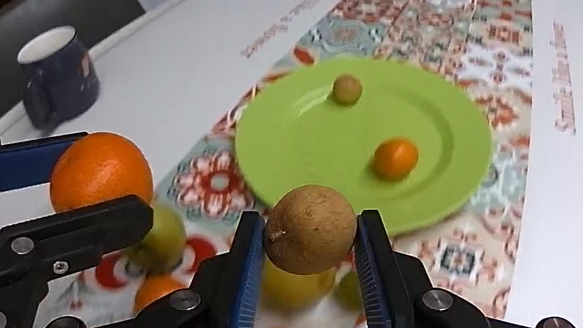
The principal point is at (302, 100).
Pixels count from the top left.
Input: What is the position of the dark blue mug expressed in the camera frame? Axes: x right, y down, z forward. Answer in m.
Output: (-0.268, -0.039, 0.386)
